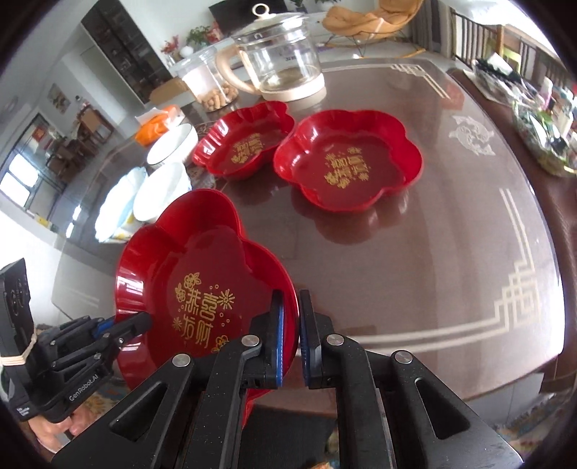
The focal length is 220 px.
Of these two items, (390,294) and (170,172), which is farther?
(170,172)

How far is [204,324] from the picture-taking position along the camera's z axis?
0.152 m

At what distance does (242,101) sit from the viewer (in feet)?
1.494

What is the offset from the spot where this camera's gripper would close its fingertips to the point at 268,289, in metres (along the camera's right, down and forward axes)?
(-0.012, -0.004, 0.009)

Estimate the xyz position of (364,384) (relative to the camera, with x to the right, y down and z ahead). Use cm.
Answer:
(2.3, 4.2, 5.2)

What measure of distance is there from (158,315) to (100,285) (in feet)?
1.092

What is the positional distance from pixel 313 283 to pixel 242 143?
10.67 inches

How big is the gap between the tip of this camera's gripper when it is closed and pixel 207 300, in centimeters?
6.7

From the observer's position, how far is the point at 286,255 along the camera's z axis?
24.9cm

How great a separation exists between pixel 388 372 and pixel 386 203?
8.36 inches

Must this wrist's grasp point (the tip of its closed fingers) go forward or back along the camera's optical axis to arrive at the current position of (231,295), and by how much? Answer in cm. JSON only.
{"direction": "forward", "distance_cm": 2.1}

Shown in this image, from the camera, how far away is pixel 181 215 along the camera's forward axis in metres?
0.163

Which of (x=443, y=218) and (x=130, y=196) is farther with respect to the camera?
(x=130, y=196)

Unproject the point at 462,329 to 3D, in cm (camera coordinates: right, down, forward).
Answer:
(17.5, 9.0, 15.4)

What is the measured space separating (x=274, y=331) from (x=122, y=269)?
6.40 inches

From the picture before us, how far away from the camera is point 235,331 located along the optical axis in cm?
14.1

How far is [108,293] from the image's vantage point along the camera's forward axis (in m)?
0.325

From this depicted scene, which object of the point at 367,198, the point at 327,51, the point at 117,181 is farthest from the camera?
the point at 327,51

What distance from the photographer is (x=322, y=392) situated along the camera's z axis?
17.4cm

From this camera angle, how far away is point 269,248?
10.21 inches

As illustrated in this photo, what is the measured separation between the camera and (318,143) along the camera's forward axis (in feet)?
0.971

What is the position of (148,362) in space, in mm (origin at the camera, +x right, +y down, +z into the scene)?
(-120, 108, 145)

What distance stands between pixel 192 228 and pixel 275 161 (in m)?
0.140

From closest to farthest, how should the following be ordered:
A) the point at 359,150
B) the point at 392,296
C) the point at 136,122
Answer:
the point at 392,296 < the point at 359,150 < the point at 136,122

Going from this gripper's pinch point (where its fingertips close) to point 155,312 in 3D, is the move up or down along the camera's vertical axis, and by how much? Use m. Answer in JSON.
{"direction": "down", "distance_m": 0.030}

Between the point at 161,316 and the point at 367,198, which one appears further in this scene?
the point at 367,198

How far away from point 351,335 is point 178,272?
0.168m
